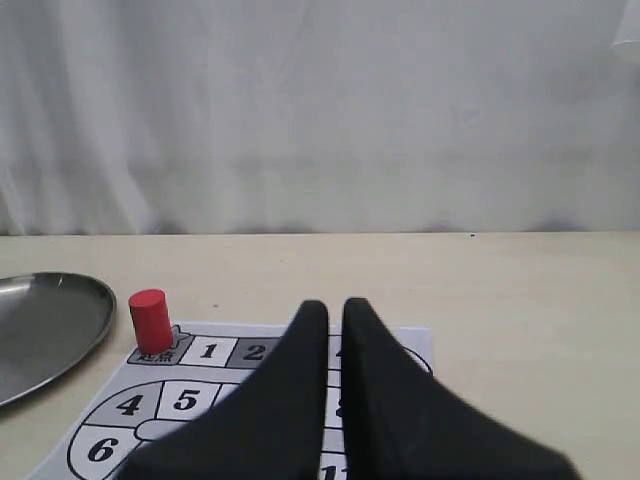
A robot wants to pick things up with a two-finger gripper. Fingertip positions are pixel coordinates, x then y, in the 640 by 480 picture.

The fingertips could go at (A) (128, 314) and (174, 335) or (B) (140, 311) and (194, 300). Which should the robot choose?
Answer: A

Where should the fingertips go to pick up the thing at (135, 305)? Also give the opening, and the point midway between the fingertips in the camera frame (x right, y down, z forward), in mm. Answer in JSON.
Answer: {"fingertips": [[122, 331], [180, 317]], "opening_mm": 55, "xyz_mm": [-166, 103, 493]}

